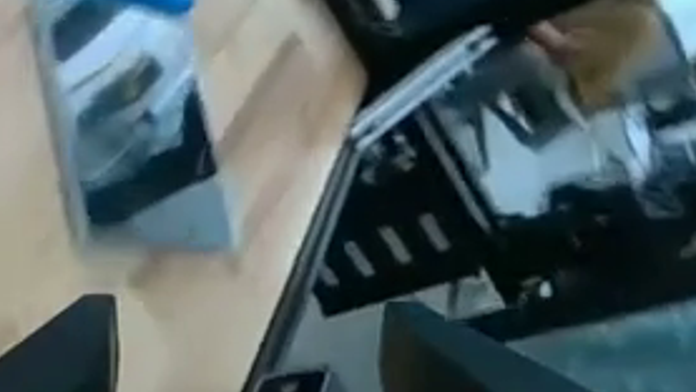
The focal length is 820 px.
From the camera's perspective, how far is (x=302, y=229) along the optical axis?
57.6 centimetres

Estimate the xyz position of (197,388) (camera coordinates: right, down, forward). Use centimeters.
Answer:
(-7.8, 9.9, 41.4)

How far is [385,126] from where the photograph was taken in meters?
0.71

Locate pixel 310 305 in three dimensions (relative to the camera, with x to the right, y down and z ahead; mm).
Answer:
(-28, 74, 560)

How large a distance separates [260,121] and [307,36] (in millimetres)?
155

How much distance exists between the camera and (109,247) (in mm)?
387

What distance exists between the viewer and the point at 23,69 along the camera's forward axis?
14.67 inches

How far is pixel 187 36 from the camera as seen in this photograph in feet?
1.70

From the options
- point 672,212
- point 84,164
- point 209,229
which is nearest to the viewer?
point 84,164

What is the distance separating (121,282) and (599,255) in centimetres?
56.2

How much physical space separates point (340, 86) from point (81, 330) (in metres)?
0.65

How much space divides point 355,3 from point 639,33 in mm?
2334

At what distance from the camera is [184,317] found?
1.392 feet

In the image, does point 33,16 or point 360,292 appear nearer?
point 33,16

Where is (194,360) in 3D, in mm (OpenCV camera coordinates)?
(-81, 86, 419)

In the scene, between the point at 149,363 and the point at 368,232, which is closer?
the point at 149,363

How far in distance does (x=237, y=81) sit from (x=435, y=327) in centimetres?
48.0

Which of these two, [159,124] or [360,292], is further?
[360,292]

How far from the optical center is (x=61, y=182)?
371mm

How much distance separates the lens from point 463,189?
817 millimetres

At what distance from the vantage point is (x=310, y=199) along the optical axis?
603 mm

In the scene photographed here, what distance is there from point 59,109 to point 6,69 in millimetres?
33

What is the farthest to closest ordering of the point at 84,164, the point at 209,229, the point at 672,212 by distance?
the point at 672,212, the point at 209,229, the point at 84,164
